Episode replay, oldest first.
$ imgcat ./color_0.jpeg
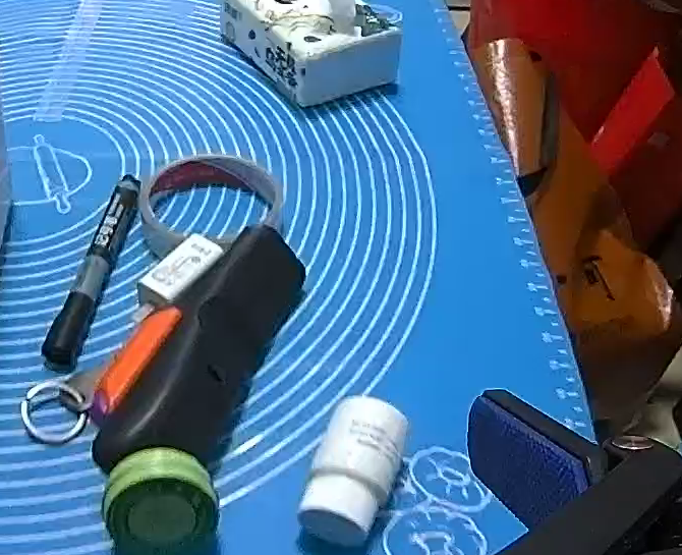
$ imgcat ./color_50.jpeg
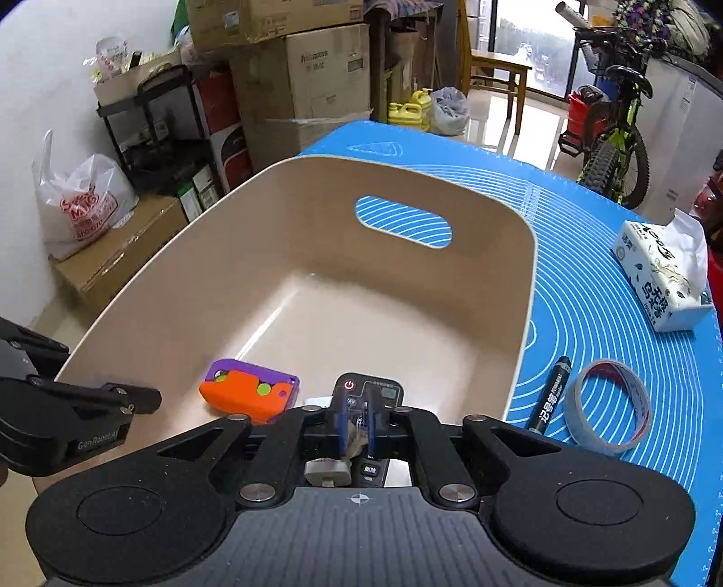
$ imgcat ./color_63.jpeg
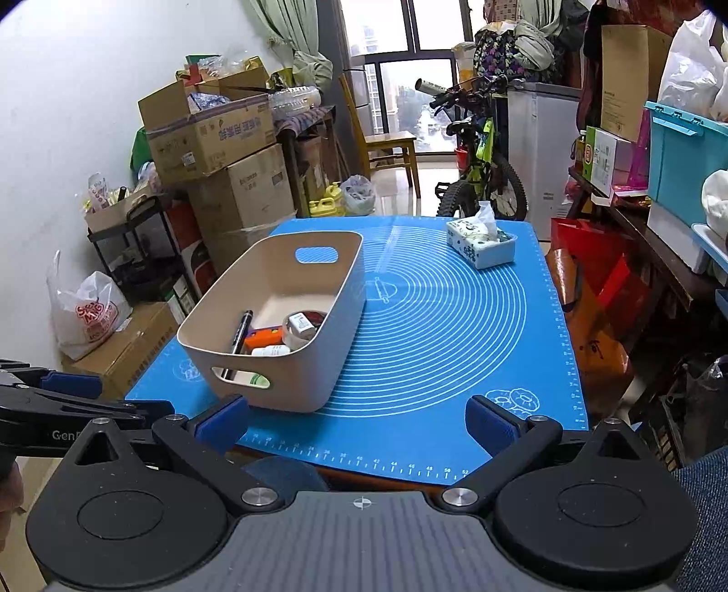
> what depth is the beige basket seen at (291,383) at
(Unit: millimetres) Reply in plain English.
Depth: 371 mm.
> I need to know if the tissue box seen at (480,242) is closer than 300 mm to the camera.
no
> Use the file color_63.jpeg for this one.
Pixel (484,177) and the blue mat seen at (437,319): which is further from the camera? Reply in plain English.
I'd go with pixel (484,177).
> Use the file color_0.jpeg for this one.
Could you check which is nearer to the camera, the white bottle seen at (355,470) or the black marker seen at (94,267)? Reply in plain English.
the white bottle
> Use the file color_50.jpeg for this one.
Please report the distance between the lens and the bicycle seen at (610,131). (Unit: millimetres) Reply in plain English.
About 626 mm from the camera.
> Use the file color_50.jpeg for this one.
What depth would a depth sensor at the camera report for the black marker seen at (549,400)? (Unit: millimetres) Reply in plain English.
Roughly 226 mm.
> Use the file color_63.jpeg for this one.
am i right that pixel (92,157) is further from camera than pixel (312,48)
no
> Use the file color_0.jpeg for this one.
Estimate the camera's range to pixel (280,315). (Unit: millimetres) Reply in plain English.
Roughly 416 mm from the viewpoint.
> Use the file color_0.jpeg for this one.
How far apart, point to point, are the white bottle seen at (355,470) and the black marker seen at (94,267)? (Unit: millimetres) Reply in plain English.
Around 195 mm.
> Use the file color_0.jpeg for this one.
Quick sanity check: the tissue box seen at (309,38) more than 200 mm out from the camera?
yes
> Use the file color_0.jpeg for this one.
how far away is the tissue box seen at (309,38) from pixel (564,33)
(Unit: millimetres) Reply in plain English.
About 735 mm.
